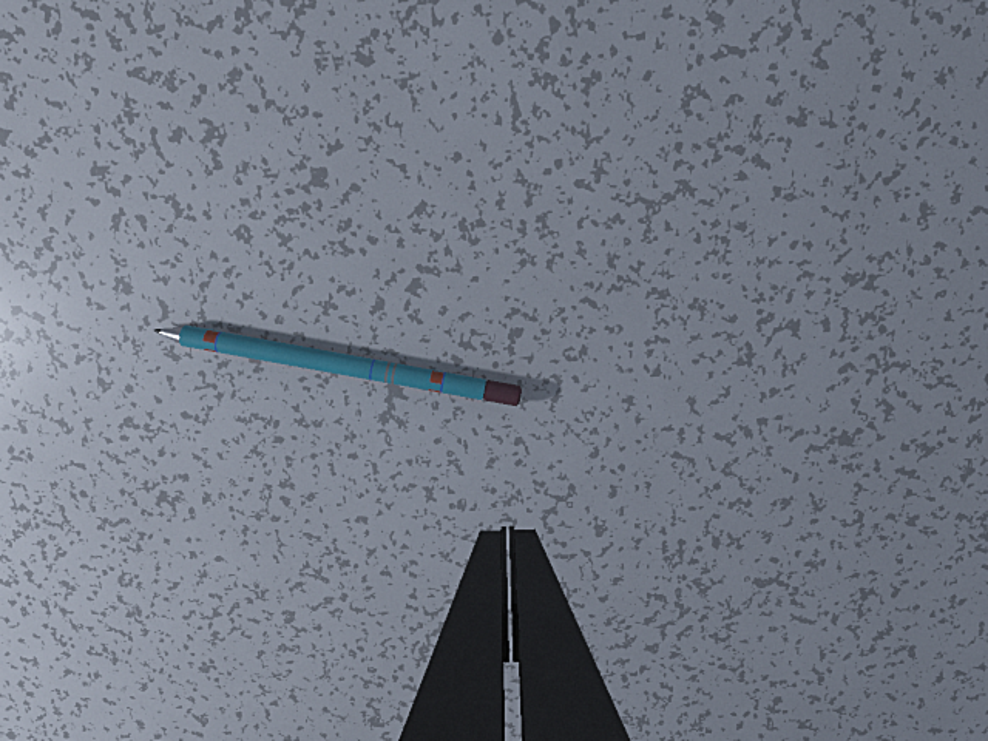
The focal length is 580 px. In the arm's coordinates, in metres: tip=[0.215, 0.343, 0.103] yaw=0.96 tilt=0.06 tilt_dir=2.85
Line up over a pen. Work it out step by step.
Pen: pixel (345, 365)
Where the gripper would land: (509, 413)
Error right in the picture ≈ -0.064 m
Error up in the picture ≈ 0.025 m
Picture right, in the arm's axes = (cos(yaw), sin(yaw)) = (cos(0.96), sin(0.96)) = (0.574, 0.819)
Picture up, in the arm's axes = (-sin(yaw), cos(yaw)) = (-0.819, 0.574)
Move = error right × picture right + error up × picture up = -0.064 × (0.574, 0.819) + 0.025 × (-0.819, 0.574) = (-0.057, -0.038) m
New position = tip + move = (0.215, 0.343) + (-0.057, -0.038) = (0.158, 0.305) m
Distance to move = √((-0.057)² + (-0.038)²) = 0.069 m
Already lined up (within 0.02 m)? 0.069 ≥ 0.02, so no
